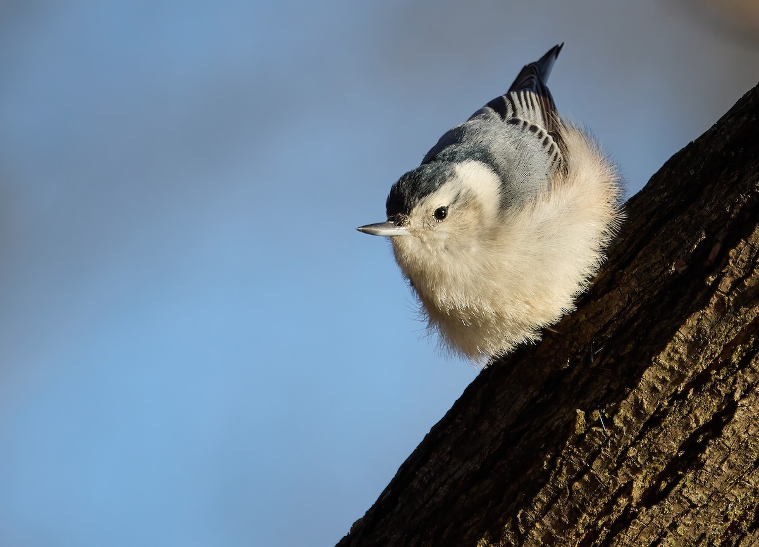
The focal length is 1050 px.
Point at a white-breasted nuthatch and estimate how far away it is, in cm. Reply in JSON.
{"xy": [503, 220], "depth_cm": 33.4}
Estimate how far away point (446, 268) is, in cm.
33.7
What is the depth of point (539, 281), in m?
0.323
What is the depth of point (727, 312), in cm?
28.7
